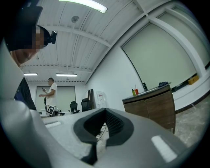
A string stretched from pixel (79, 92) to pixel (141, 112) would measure 444 centimetres.
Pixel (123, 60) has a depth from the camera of 155 centimetres.
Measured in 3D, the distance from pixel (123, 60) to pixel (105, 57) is 113 centimetres.
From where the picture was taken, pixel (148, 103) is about 54 centimetres away.
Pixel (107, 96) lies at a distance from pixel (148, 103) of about 169 centimetres.
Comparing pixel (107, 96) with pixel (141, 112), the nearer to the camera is pixel (141, 112).
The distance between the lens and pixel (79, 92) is 404 centimetres.
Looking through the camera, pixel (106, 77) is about 225 centimetres away.
